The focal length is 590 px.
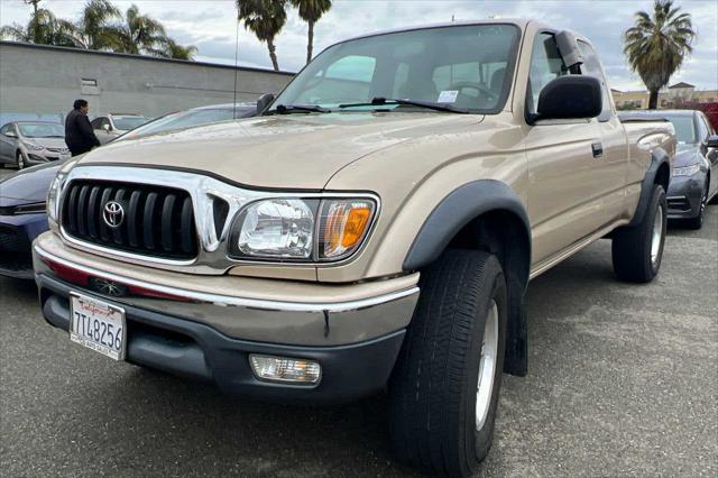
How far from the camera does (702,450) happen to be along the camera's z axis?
234 centimetres

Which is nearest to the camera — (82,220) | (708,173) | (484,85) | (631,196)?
(82,220)

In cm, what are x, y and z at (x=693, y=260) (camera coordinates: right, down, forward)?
(325, 21, 575)

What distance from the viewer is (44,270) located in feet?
7.41

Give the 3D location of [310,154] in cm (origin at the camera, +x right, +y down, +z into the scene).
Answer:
(-15, -26, 184)

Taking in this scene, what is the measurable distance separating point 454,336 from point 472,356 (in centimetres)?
10

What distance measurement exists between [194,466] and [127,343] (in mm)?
625

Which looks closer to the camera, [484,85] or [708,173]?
[484,85]

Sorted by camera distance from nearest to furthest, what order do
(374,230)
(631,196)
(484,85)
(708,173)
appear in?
(374,230), (484,85), (631,196), (708,173)

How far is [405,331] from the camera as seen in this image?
5.82 feet

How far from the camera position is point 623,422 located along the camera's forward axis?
2.56m

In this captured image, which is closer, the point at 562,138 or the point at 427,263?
the point at 427,263

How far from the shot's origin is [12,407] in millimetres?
2680

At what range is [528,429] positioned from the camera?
99.2 inches

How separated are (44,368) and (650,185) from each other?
420 centimetres

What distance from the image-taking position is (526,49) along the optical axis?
2.84 m

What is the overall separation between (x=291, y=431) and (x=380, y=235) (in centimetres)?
119

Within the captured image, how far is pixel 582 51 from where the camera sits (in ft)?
12.4

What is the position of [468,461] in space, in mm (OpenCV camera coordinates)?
(372, 757, 2012)

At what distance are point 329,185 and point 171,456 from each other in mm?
1350

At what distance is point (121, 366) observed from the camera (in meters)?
3.14

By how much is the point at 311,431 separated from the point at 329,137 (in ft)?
4.13
